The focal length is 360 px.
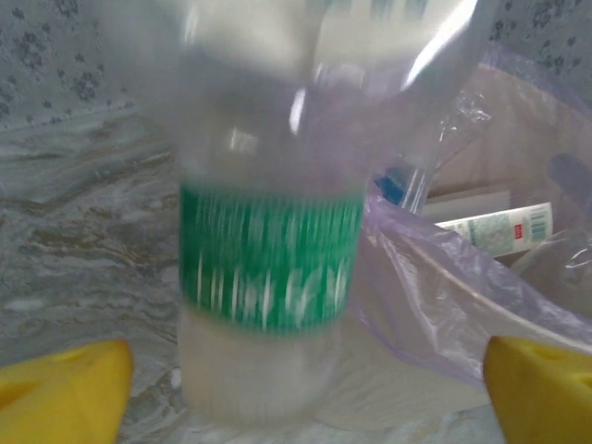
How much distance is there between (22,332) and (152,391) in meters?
0.143

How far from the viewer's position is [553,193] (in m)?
0.313

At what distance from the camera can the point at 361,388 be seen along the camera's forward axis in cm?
41.3

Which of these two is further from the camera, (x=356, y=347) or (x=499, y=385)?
(x=356, y=347)

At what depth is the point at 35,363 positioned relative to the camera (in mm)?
77

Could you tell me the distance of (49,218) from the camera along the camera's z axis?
442 mm

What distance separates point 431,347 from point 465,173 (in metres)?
0.265

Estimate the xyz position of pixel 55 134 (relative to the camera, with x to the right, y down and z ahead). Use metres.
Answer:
(-0.360, -0.129, 0.527)

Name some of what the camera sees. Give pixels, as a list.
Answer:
- green-labelled bottle [267,269]

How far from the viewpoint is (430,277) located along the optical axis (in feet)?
0.498

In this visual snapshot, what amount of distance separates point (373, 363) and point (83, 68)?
58.2 cm

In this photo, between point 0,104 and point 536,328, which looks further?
point 0,104

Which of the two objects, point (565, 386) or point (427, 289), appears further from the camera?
point (427, 289)

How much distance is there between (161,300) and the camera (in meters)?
0.417

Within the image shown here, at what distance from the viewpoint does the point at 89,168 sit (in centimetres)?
50.4

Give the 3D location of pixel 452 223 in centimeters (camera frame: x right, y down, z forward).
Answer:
(12.6, 0.1, 30.0)

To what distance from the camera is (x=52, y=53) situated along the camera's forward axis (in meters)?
0.494

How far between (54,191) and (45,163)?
5.6cm
